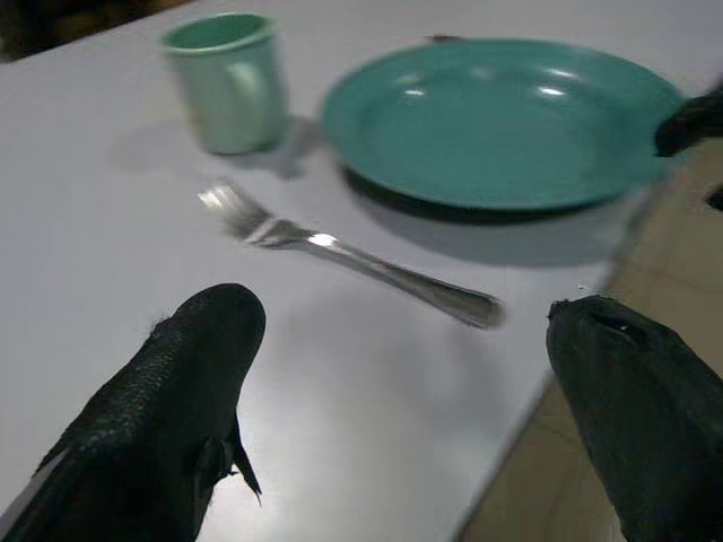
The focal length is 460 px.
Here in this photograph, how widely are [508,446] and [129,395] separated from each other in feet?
0.50

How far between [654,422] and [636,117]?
300 millimetres

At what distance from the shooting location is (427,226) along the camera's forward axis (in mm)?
263

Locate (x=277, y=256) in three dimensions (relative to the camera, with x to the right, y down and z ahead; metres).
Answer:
(-0.049, -0.009, 0.258)

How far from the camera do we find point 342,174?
0.30 metres

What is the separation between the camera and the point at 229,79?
0.964ft

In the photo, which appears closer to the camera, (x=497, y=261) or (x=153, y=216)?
(x=497, y=261)

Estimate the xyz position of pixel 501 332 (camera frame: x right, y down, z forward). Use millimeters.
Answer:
(62, 27, 211)

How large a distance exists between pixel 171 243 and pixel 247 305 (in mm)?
203

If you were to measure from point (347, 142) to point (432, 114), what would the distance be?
77 millimetres

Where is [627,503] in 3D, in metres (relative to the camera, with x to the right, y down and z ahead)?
(0.043, 0.038, 0.075)

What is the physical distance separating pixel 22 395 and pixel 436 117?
0.988 feet

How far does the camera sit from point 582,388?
0.282 ft

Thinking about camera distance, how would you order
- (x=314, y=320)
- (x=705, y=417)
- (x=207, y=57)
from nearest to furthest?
(x=705, y=417), (x=314, y=320), (x=207, y=57)

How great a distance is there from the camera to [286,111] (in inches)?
13.70

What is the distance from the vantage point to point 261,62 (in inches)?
11.96

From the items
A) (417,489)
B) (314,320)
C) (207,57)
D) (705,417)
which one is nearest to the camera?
(705,417)

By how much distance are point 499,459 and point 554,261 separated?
11.0 cm

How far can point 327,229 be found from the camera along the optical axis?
26.9 cm

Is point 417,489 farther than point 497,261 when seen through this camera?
No

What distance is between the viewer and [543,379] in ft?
0.64

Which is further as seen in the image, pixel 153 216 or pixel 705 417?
pixel 153 216

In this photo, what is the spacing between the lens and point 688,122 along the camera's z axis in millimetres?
209
